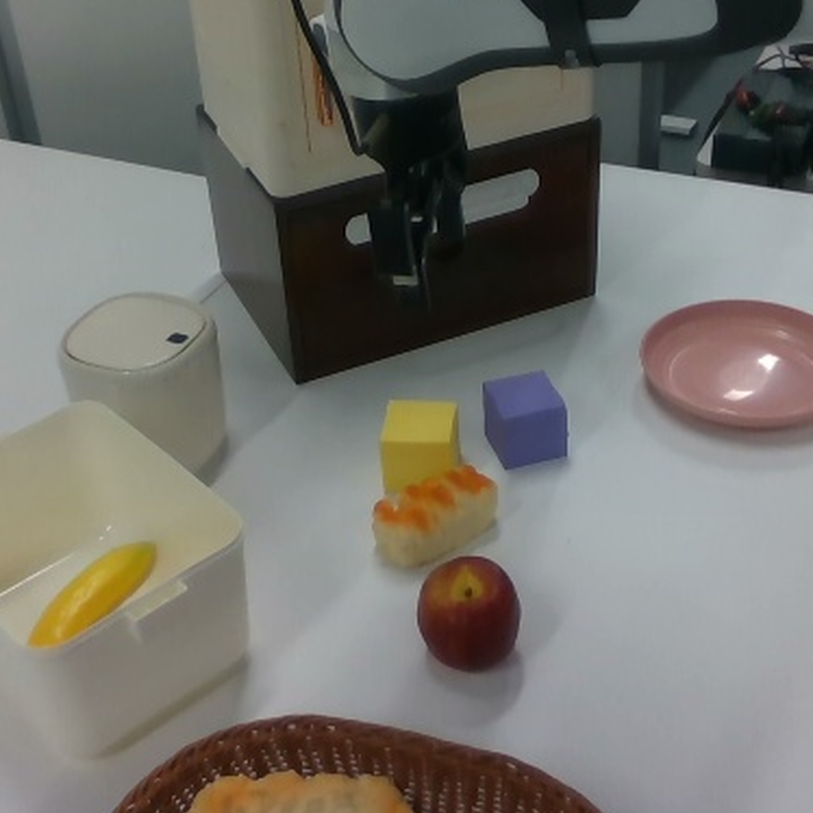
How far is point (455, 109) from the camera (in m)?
0.916
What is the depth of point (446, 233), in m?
1.044
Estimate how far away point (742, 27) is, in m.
0.652
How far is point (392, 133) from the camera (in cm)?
90.4
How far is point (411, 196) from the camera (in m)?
0.927
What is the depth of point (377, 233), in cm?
91.9
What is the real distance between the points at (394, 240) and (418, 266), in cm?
3.7
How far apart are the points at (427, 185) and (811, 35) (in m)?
0.332
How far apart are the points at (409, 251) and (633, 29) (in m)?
0.287
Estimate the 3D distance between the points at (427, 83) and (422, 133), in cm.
15.0
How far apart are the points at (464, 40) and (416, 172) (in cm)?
21.8
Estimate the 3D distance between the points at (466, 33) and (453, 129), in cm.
20.6
